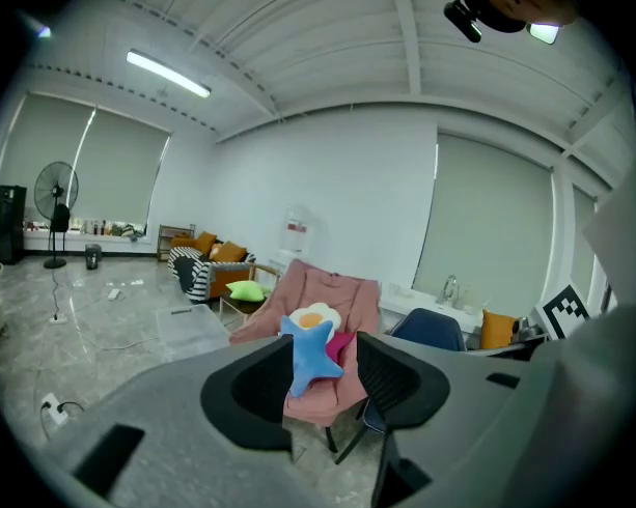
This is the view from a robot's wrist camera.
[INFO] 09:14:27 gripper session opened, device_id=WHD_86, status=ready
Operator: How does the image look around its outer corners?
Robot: The corners are dark and the view is curved, as with a wide fisheye lens.
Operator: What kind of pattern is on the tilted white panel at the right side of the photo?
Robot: It has a black-and-white blocky square marker printed on it.
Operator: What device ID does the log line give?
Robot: WHD_86
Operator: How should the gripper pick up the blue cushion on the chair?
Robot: Close the jaws gently on one of its soft points and lift it slowly so it doesn't slip or drag the other cushions.
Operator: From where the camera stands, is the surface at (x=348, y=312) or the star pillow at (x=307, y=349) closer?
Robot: The star pillow at (x=307, y=349).
